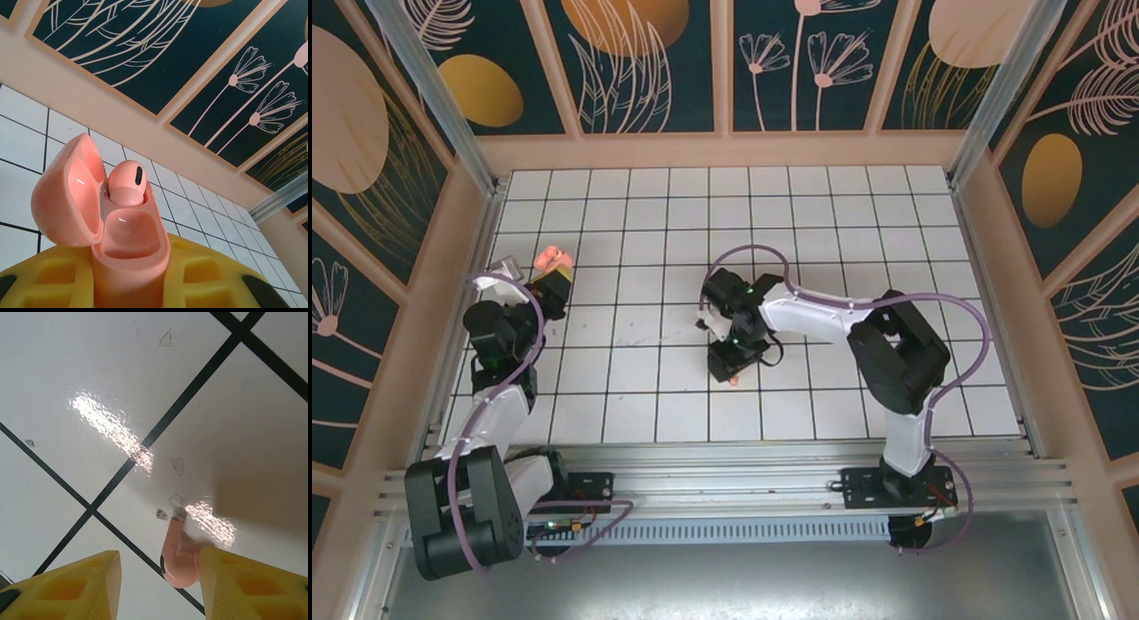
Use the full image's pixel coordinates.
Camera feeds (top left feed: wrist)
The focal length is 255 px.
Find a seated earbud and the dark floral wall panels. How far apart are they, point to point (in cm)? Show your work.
Seated earbud: at (125, 184), depth: about 8.6 cm
Dark floral wall panels: at (127, 38), depth: about 47.2 cm
Difference in the image plane: about 22.8 cm
Depth difference = 47.2 - 8.6 = 38.6 cm
Straight-line distance = sqrt(difference in the image plane^2 + depth difference^2) = sqrt(22.8^2 + 38.6^2) = 44.8 cm
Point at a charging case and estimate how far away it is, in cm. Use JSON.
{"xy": [122, 240], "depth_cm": 7.3}
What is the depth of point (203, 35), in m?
0.491
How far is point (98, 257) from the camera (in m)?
0.066
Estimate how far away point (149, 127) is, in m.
0.615
